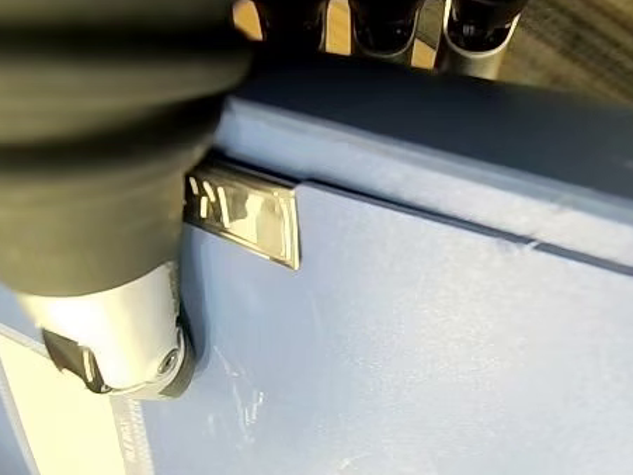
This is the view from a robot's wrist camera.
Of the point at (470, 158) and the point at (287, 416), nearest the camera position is the point at (470, 158).
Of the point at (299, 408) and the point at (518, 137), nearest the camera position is the point at (518, 137).
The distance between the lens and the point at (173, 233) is three inches.
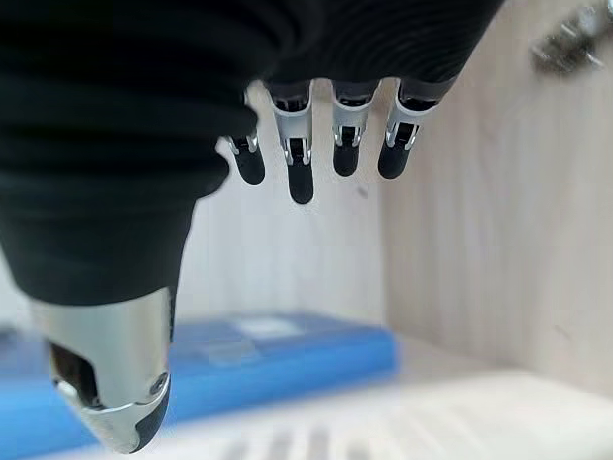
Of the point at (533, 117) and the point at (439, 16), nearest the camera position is the point at (439, 16).
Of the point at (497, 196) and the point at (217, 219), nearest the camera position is the point at (497, 196).
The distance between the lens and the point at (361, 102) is six inches.
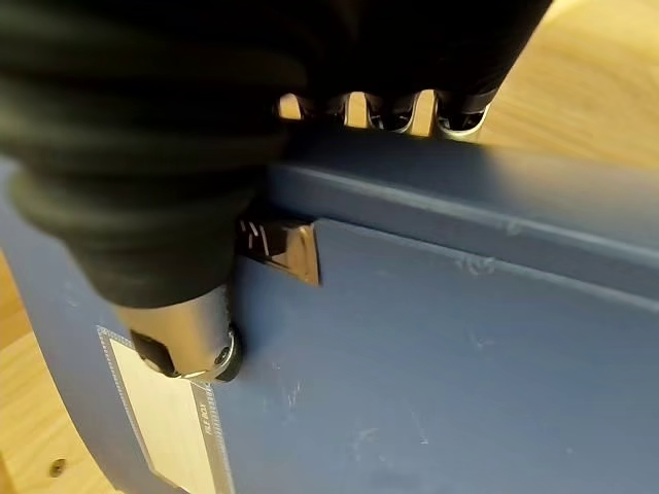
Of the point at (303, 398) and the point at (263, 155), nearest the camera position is the point at (263, 155).
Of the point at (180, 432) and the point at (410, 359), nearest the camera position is the point at (410, 359).
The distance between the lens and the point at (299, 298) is four inches.
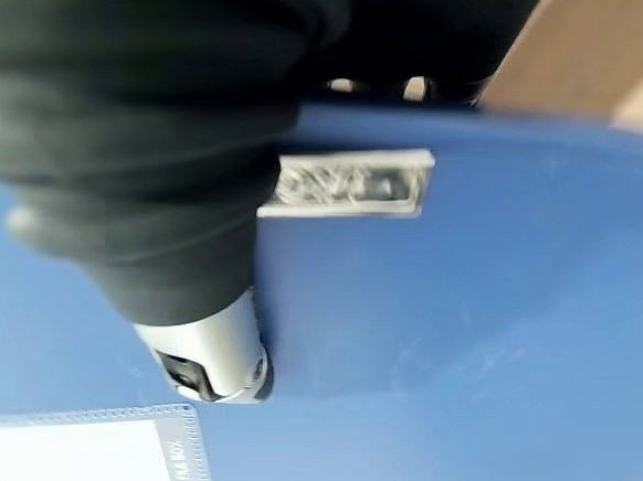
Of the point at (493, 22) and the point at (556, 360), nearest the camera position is the point at (493, 22).
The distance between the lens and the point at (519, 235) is four inches.
